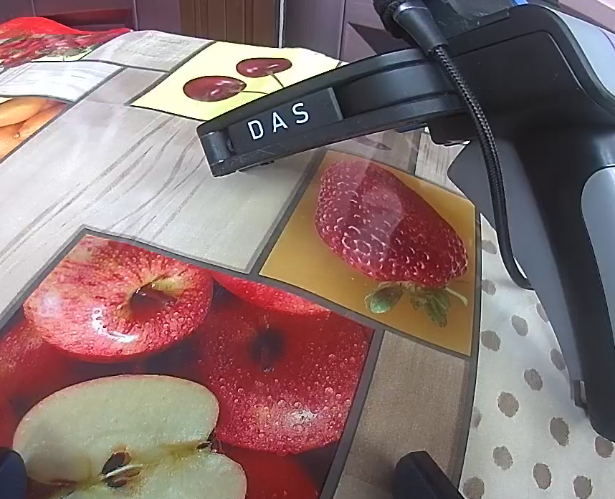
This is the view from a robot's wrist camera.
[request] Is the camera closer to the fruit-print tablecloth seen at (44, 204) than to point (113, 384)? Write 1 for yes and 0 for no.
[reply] 0
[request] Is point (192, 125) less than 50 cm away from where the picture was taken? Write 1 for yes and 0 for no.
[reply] 1
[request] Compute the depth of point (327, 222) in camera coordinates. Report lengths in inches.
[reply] Approx. 7.2 in.
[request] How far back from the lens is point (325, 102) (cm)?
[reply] Approx. 11.9 cm.
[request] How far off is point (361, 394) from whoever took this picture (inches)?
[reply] Approx. 5.0 in.
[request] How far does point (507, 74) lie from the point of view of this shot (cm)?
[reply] Approx. 9.0 cm.
